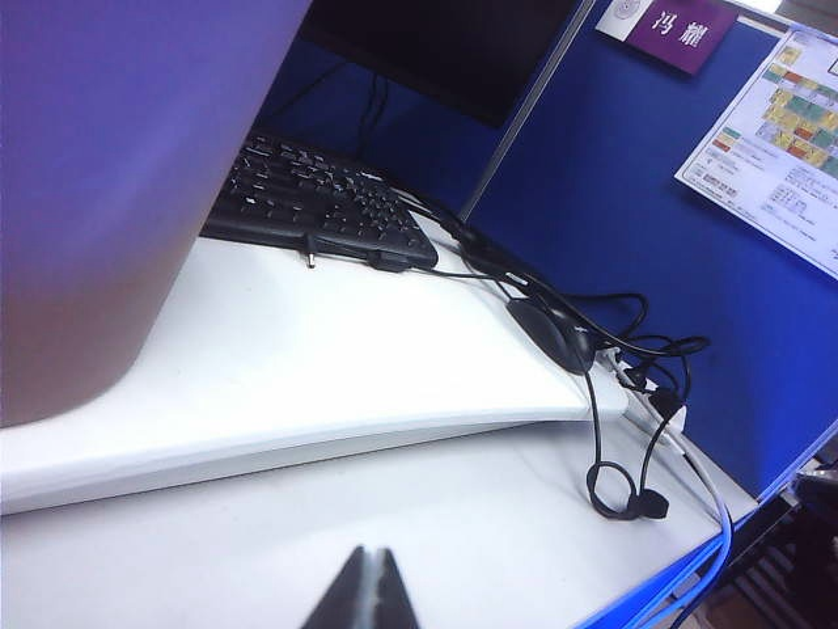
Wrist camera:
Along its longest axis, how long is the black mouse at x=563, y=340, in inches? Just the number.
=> 4.0
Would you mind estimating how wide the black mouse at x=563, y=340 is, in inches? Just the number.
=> 1.6
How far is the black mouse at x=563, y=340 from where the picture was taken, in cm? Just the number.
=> 55.7
